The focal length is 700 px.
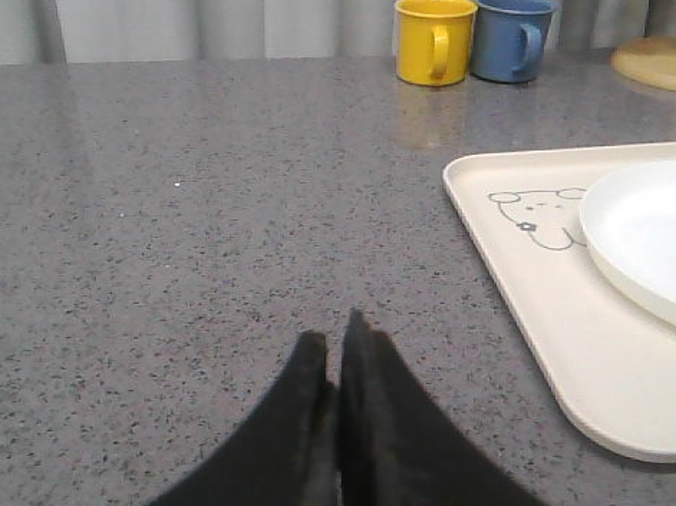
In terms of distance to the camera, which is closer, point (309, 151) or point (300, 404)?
point (300, 404)

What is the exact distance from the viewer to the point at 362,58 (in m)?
0.75

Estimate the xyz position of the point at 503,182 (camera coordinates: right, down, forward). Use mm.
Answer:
(115, -49, 489)

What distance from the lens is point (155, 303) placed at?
375 mm

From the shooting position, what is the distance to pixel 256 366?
0.33m

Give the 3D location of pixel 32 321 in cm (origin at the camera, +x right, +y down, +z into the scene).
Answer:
(-15.4, 3.5, 36.2)

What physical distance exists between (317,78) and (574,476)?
0.50 m

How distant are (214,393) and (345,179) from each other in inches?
8.72

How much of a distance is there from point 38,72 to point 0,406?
486mm

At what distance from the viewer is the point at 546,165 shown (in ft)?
1.65

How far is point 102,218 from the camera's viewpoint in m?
0.45

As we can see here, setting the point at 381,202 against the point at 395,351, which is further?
the point at 381,202

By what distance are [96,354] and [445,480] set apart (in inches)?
11.60

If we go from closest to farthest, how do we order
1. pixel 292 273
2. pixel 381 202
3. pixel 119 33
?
pixel 292 273 < pixel 381 202 < pixel 119 33

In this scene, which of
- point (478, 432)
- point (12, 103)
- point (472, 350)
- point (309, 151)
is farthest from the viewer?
point (12, 103)

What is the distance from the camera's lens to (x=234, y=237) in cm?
43.1

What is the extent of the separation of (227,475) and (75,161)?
49.4 centimetres

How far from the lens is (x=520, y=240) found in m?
0.42

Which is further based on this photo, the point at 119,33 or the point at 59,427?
the point at 119,33

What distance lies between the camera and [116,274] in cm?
39.8

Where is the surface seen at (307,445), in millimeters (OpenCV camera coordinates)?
(-4, 23, 85)

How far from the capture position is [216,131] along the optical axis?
574mm

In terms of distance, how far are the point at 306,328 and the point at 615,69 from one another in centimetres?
51.4
